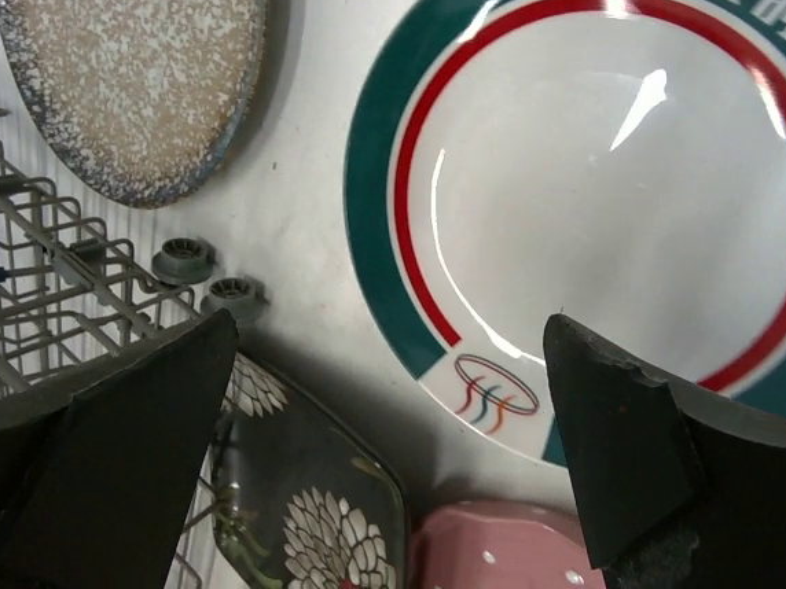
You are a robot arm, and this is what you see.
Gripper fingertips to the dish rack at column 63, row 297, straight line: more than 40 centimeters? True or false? false
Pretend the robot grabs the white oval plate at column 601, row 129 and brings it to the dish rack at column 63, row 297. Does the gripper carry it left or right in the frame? left
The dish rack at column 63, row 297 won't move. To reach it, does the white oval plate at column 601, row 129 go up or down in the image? down
